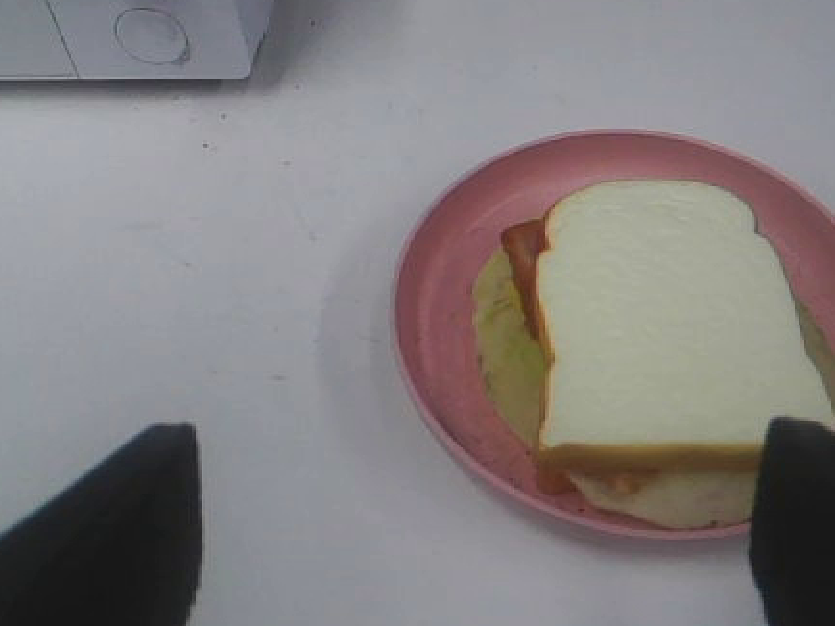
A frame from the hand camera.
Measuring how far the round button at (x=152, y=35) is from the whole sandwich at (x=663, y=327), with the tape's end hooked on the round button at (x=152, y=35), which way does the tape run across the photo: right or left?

right

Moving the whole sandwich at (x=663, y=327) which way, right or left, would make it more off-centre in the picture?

right

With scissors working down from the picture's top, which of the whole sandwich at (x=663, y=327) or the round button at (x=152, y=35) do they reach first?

the round button

